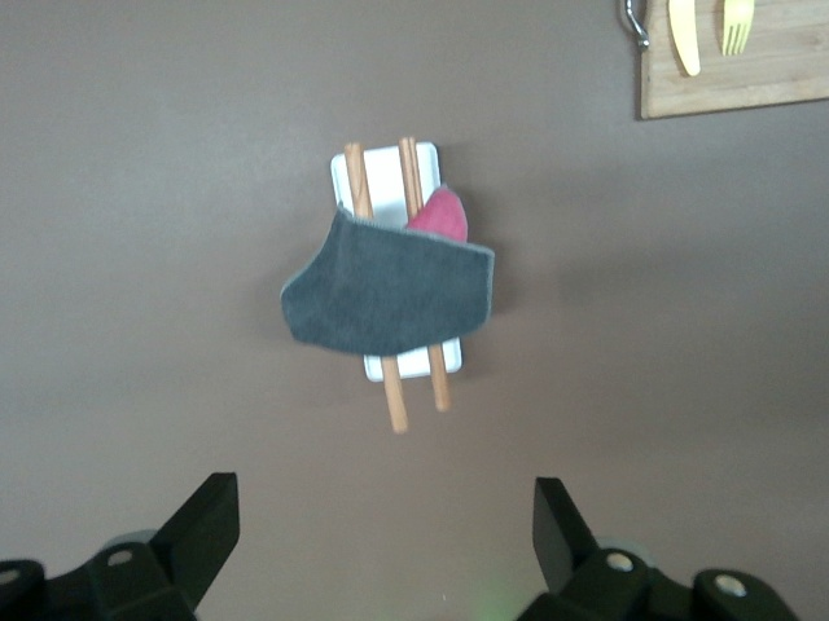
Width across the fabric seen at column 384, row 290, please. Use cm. 10.6 centimeters
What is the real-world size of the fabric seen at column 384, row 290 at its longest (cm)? 16.3 centimeters
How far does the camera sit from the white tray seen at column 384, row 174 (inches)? 19.6 inches
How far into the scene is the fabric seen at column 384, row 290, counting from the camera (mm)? 401 millimeters
